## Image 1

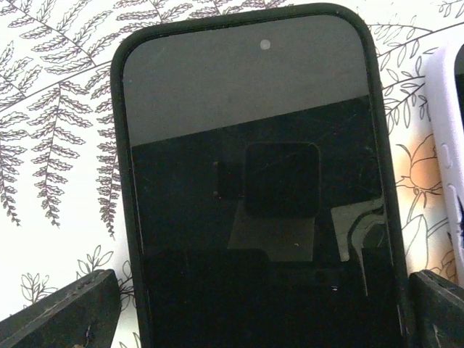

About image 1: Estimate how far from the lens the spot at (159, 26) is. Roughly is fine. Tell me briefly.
Roughly 9 cm from the viewpoint.
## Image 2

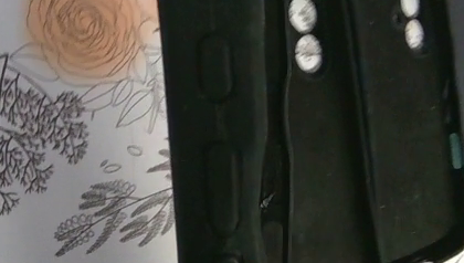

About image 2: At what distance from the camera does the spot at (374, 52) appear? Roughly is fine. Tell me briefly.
About 23 cm from the camera.
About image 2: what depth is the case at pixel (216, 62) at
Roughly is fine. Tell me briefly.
Roughly 6 cm from the viewpoint.
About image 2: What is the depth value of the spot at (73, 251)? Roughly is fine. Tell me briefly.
Around 15 cm.
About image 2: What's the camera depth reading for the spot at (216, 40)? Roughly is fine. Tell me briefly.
I'd say 6 cm.
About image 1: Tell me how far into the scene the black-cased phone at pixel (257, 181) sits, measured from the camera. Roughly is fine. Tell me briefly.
Approximately 9 cm.
